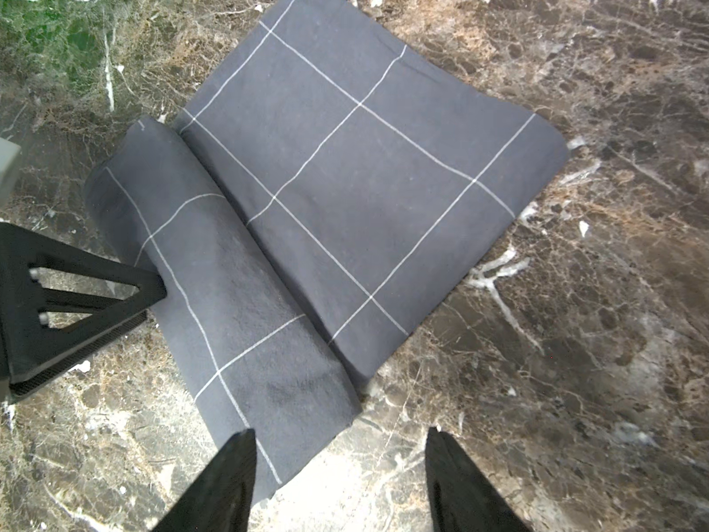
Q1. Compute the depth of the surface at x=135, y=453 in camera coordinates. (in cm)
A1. 20.2 cm

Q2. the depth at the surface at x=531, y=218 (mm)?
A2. 183 mm

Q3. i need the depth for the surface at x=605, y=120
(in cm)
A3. 18.6 cm

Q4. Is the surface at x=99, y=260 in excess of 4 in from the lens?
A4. yes

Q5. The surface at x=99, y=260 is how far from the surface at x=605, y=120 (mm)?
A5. 297 mm

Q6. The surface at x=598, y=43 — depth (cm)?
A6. 19.6 cm

